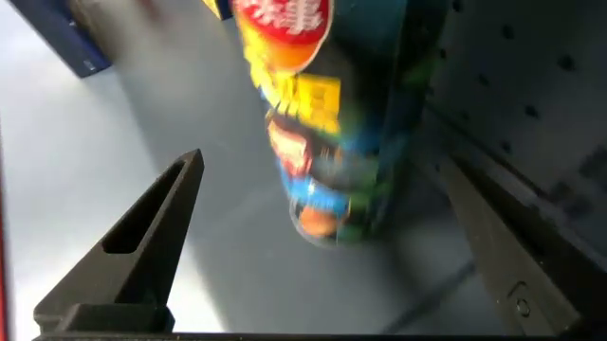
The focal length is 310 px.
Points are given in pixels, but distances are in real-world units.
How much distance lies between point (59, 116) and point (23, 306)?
0.618 feet

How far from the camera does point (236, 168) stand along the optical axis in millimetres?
260

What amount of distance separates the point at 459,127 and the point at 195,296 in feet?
0.640

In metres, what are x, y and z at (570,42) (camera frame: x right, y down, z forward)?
(0.087, -0.041, 0.099)

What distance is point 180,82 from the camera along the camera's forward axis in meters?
0.326

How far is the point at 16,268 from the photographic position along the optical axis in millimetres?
229

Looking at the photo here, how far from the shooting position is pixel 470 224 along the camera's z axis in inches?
3.92

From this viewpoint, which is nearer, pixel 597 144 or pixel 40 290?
pixel 597 144

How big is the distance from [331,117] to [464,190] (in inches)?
1.99

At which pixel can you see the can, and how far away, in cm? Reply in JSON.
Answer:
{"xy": [322, 123], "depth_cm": 10.9}

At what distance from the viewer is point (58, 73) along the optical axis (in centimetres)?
35.2

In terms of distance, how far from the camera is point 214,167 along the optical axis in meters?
0.263

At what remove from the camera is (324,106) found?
10.1cm

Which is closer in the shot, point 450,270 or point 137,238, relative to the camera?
point 137,238

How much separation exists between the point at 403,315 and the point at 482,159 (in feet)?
0.357

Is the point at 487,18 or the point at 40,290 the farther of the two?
the point at 40,290

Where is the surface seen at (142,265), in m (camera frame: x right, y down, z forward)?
(-0.038, 0.024, 0.074)

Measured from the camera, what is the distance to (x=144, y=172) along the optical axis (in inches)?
10.50
